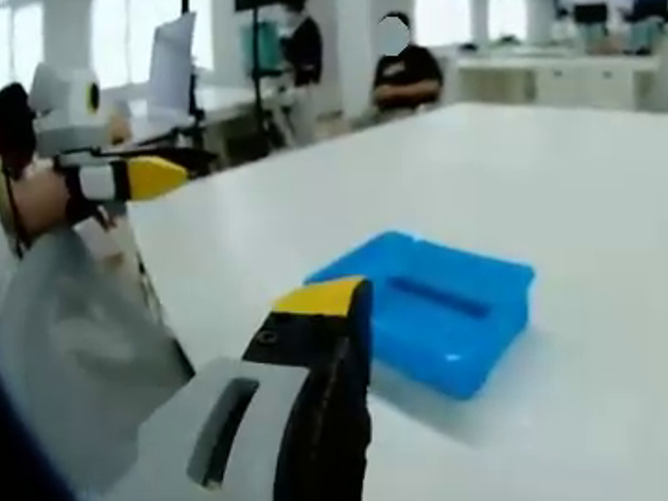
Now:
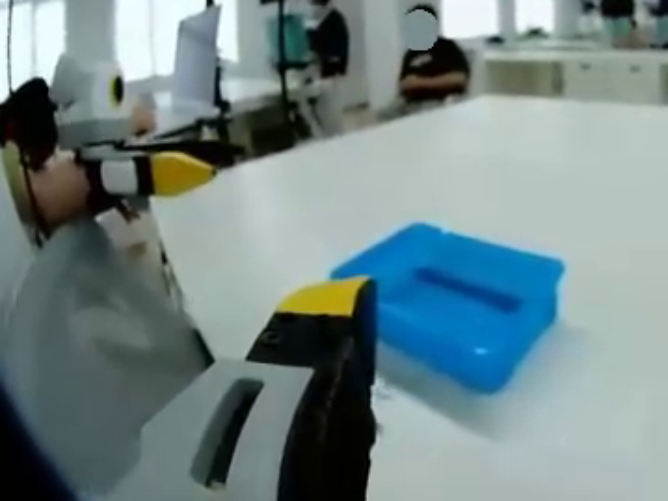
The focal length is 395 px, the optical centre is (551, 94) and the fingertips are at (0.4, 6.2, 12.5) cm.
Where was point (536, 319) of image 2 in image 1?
[507, 325]
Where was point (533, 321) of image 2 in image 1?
[503, 327]
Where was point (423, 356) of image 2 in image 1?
[396, 364]
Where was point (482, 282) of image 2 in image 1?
[452, 289]
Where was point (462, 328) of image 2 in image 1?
[434, 335]
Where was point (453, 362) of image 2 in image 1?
[425, 369]
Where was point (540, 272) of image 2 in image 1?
[509, 278]
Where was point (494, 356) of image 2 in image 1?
[465, 362]
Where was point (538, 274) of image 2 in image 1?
[507, 280]
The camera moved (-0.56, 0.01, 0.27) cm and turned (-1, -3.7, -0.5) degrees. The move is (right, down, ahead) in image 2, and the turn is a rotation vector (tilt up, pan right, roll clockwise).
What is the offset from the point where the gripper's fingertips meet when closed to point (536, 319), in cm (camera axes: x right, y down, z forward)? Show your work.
Same point in image 1: (507, 325)
Lens distortion: too large to triangulate
Estimated depth ≈ 25.4 cm
Right of the camera ≈ -1.1 cm
Down from the camera ≈ 16.3 cm
Offset = (right, down, depth) − fingertips = (-1.1, 16.3, 25.4) − (0.4, 6.2, 12.5) = (-1.5, 10.1, 12.9) cm
Would the fingertips close on that exact spot? no
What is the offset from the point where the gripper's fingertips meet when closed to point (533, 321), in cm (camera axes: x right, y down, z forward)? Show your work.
Same point in image 1: (503, 327)
Lens distortion: too large to triangulate
Estimated depth ≈ 25.0 cm
Right of the camera ≈ -1.3 cm
Down from the camera ≈ 16.2 cm
Offset = (right, down, depth) − fingertips = (-1.3, 16.2, 25.0) − (0.4, 6.2, 12.5) = (-1.7, 10.0, 12.5) cm
Would the fingertips close on that exact spot? no
